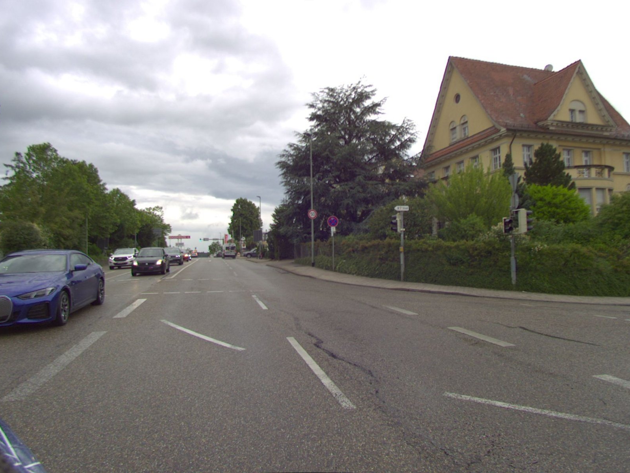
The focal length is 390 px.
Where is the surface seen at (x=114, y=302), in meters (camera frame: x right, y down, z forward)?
(-5.35, 1.71, 10.48)

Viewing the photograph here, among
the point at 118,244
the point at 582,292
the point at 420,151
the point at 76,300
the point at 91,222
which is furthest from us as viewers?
the point at 118,244

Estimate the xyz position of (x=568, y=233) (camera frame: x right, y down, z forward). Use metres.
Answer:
(12.88, -0.12, 20.08)

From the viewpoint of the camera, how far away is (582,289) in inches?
565

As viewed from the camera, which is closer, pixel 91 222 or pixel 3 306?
pixel 3 306

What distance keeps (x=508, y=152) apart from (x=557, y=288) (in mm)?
11529

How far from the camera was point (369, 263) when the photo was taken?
19.1 meters

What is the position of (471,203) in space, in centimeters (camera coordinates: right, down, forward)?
(773, -159, 1944)

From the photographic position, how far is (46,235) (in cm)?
3040

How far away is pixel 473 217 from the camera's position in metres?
18.3

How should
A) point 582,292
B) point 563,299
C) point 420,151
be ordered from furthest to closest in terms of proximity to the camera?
point 420,151, point 582,292, point 563,299

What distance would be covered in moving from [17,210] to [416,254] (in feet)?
113

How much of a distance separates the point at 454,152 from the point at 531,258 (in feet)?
65.8

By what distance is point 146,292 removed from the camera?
1275cm

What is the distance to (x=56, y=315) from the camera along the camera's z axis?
755 cm

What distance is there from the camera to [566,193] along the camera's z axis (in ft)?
72.7

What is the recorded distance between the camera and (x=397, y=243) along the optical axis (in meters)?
17.5

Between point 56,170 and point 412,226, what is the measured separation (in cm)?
3264

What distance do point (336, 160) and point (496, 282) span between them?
1686 centimetres

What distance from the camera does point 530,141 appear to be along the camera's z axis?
93.7ft

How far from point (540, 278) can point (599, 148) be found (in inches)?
895

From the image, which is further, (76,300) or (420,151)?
(420,151)

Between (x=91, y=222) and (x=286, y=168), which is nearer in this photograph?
(x=286, y=168)
